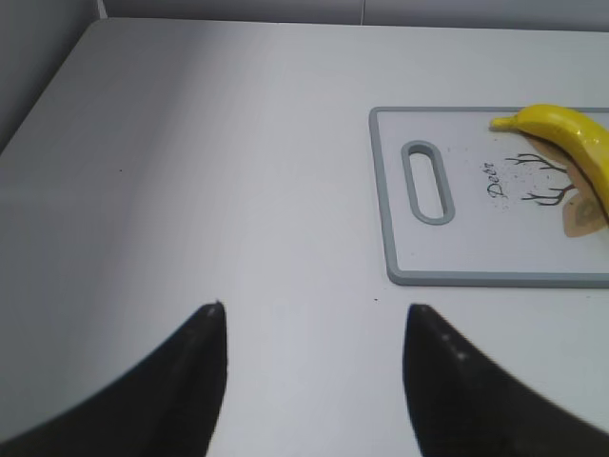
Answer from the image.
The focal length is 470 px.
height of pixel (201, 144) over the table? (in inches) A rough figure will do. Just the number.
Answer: 0
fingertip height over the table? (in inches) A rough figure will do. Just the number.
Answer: 9
